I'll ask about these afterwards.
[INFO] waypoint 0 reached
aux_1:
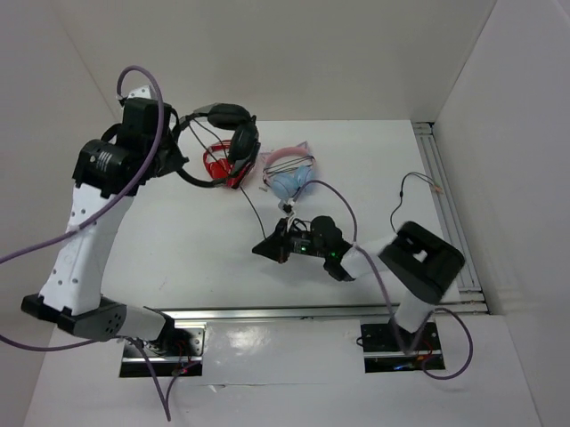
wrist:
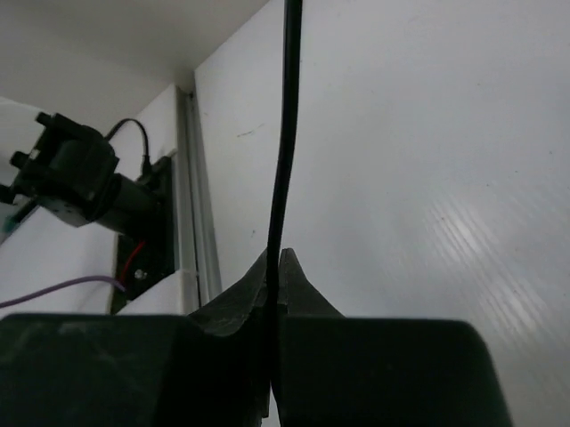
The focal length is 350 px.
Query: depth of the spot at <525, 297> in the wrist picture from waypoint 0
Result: about 18 centimeters
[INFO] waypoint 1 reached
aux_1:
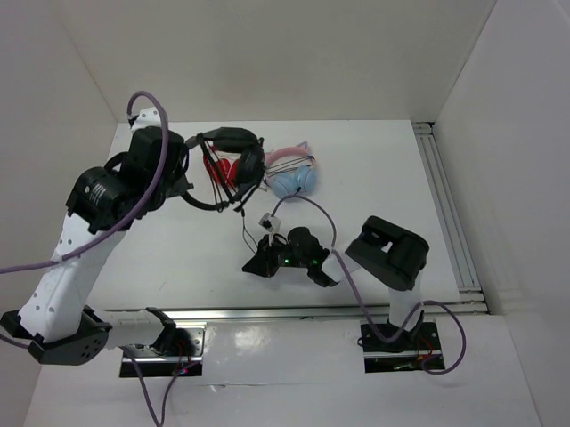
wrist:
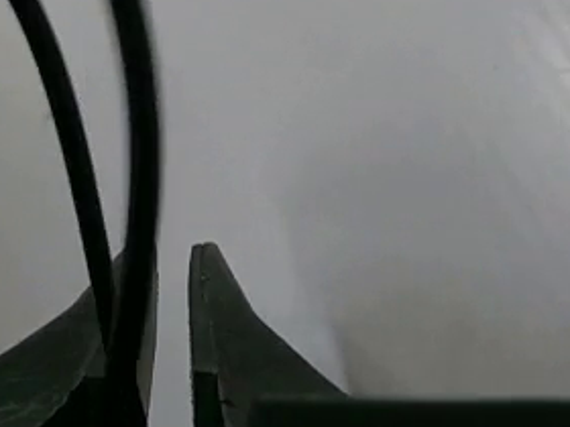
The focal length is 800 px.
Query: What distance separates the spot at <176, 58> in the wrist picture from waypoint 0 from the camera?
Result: about 58 centimeters
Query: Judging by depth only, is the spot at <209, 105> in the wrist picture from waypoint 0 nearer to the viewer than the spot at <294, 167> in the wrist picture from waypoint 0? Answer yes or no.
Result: no
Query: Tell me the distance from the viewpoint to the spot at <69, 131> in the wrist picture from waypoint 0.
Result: about 32 centimeters
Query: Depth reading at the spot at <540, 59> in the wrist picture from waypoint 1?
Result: about 16 centimeters
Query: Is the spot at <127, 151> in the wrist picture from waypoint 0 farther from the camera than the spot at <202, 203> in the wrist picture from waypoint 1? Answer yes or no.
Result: yes
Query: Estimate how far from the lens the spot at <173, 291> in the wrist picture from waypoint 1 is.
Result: about 12 centimeters
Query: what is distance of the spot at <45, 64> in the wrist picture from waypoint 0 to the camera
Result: about 53 centimeters
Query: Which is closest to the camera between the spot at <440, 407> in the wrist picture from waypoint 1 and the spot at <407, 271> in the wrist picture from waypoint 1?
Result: the spot at <440, 407> in the wrist picture from waypoint 1
